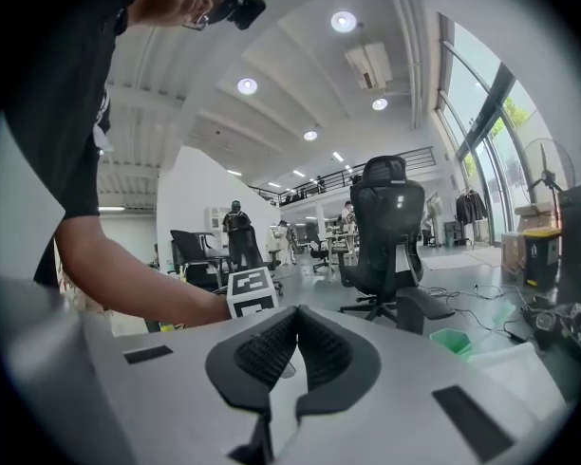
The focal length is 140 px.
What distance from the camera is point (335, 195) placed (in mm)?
6082

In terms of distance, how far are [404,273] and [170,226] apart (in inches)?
147.63

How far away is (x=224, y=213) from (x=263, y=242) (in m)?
1.710

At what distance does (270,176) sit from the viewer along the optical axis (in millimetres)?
7779

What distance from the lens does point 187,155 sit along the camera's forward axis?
321.3cm

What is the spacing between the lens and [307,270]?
3.486 metres

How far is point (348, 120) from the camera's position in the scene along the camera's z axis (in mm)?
5326

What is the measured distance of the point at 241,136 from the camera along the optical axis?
600.4 cm

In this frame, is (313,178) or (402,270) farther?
(313,178)

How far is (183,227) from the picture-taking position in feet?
9.850

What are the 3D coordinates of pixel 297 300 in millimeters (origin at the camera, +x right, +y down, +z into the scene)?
(87, 882, 1768)

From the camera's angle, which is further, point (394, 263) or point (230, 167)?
point (230, 167)

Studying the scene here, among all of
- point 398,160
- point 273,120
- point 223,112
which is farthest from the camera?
point 273,120

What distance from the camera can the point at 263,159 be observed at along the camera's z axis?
784.5 cm

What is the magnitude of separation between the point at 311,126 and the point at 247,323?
7917 millimetres

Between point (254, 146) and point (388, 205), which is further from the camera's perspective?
point (254, 146)

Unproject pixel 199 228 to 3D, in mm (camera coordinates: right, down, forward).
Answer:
(-2347, -120, 3435)

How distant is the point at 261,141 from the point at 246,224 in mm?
6501

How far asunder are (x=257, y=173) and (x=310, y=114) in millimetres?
4274

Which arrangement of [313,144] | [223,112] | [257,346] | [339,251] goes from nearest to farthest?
[257,346]
[339,251]
[223,112]
[313,144]

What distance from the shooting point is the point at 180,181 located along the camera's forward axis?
3.026 metres

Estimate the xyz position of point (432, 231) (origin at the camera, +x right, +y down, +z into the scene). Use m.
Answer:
(5.236, -0.091, 3.997)
